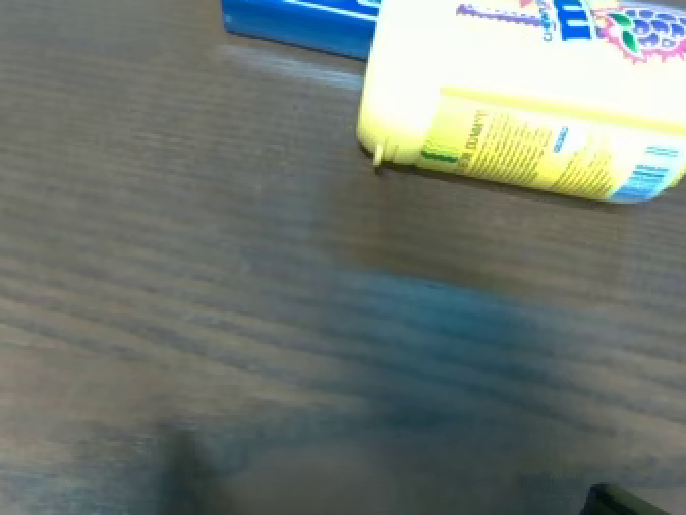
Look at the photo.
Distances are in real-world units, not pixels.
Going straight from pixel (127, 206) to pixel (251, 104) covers 5.8 centimetres.
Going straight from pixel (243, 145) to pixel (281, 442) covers 10.2 centimetres.
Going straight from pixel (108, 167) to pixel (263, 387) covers 9.2 centimetres.
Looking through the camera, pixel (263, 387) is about 18.3 centimetres away.
